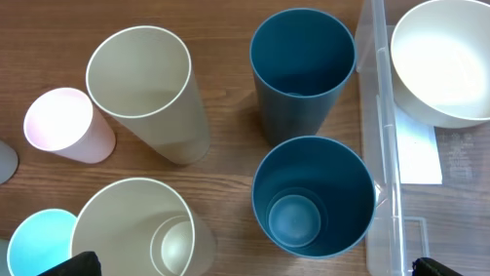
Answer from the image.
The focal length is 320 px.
1. Suppose the image is rotated 180 degrees. Which of the pink cup seen at <67, 131> or the light blue cup seen at <41, 237> would end up nearer the top edge? Answer in JSON.
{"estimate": "the light blue cup"}
2. If this photo were printed on thin paper and viewed from the front, which side would the light blue cup seen at <41, 237> be on, left or right? Answer in JSON.
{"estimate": "left"}
3. If you read the photo like a line of Hebrew text, does the pink cup seen at <67, 131> come after or before the middle? Answer in JSON.
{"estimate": "after"}
4. Which way should a virtual pan shift the view, left or right, so that the pink cup seen at <67, 131> drifts toward the edge? Answer in JSON.
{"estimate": "right"}
